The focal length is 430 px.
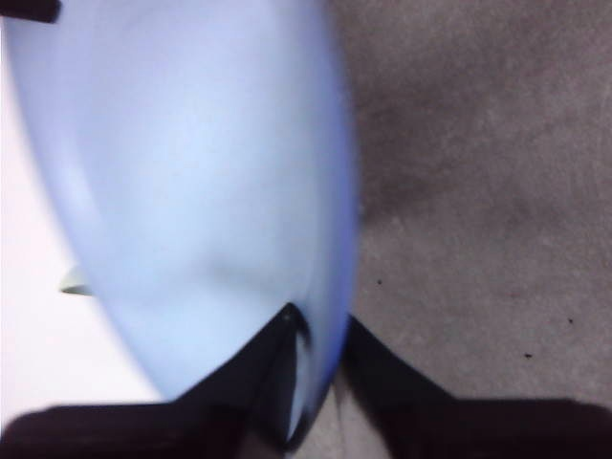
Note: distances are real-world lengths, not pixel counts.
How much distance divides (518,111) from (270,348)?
0.696 feet

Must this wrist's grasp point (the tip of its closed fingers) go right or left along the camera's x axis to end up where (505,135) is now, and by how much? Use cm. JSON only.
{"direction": "right", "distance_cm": 11.1}

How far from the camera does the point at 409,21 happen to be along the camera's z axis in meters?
0.27

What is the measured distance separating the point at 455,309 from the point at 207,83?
243 millimetres

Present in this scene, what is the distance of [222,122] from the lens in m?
0.16

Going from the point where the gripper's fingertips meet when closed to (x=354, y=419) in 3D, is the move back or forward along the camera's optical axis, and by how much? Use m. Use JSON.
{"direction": "back", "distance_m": 0.032}

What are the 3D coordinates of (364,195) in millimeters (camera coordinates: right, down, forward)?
(41, -27, 343)

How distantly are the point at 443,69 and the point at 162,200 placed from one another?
18.4 cm

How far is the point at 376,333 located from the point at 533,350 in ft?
0.45

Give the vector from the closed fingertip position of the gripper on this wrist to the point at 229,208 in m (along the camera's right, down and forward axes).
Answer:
(-0.032, -0.035, 0.034)

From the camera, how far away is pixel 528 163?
0.815ft

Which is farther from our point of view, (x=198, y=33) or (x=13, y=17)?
(x=13, y=17)

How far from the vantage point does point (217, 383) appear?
0.09m

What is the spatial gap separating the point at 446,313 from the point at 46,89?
285 millimetres

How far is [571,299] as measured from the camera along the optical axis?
259 millimetres

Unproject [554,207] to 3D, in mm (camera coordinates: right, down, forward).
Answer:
(136, -13, 247)

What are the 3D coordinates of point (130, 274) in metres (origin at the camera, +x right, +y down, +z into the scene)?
(-0.086, 0.021, 0.206)

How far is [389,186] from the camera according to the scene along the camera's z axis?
1.058ft

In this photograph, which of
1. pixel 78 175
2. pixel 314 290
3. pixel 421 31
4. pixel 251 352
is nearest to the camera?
pixel 251 352

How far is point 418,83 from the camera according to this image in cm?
27.8

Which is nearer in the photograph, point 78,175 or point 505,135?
point 78,175

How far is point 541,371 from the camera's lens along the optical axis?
28.8 centimetres

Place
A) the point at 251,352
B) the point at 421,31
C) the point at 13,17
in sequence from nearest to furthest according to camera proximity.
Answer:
the point at 251,352
the point at 13,17
the point at 421,31

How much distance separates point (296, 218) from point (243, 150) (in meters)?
0.03

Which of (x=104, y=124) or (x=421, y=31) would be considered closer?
(x=104, y=124)

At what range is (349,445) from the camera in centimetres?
10.2

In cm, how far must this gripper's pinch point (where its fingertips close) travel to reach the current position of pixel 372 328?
27.2
